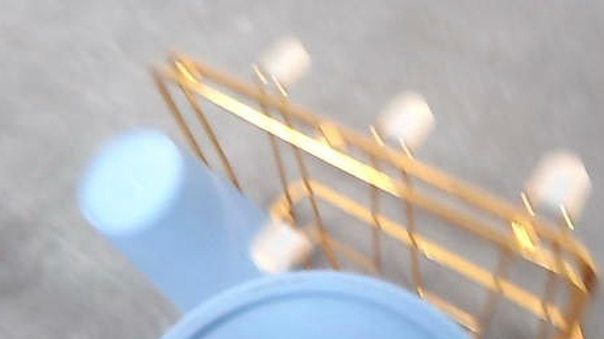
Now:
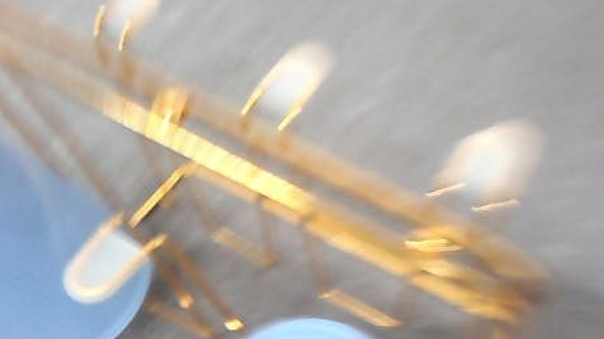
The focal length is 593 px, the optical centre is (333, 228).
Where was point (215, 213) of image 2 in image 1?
[330, 226]
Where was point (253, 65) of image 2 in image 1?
[360, 104]
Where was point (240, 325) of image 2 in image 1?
hidden
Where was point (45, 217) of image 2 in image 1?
[224, 215]
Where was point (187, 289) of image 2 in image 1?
hidden
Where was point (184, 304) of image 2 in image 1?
hidden
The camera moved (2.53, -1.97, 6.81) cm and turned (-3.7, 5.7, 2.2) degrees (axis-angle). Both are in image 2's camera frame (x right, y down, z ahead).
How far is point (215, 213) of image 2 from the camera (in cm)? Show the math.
In image 1: (330, 226)
Lens distortion: small
Corrected for the turn = (330, 226) rotated by (3.7, -5.7, -2.2) degrees = (270, 189)
Parallax in x = 270 - 215 = 55 px
Pixels from centre = 270 - 333 = -63 px
Depth = (focal length · move right - pixels from centre · move ahead) / parallax = (593 · 2.53 - (-63) · 6.81) / 55 = (1500.29 - (-429.03)) / 55 = 1929.32 / 55 = 35.1 cm
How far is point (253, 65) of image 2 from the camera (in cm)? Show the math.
In image 1: (360, 104)
Lens distortion: small
Corrected for the turn = (360, 104) rotated by (3.7, -5.7, -2.2) degrees = (295, 63)
Parallax in x = 295 - 253 = 42 px
Pixels from centre = 295 - 333 = -38 px
Depth = (focal length · move right - pixels from centre · move ahead) / parallax = (593 · 2.53 - (-38) · 6.81) / 42 = (1500.29 - (-258.78)) / 42 = 1759.07 / 42 = 41.9 cm
